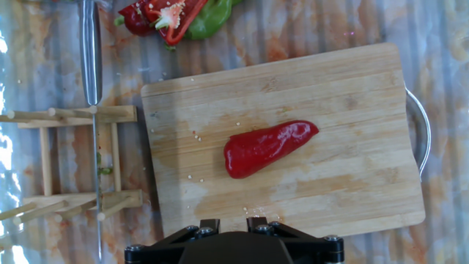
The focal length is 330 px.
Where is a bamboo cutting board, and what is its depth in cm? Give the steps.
Location: (337, 87)
Endpoints: (154, 174), (408, 132)
Size in pixels = sqrt((408 - 154)**2 + (174 - 132)**2) = 257 px
True size ~ 33.3 cm
Distance from the camera = focal length * true size / size in pixels = 330 * 33.3 / 257 = 42.8 cm
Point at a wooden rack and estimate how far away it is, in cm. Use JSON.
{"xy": [73, 161], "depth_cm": 45.8}
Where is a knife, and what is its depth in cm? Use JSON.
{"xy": [91, 50], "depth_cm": 36.3}
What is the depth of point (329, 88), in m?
0.43
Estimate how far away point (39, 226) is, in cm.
46.0
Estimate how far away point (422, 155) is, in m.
0.44
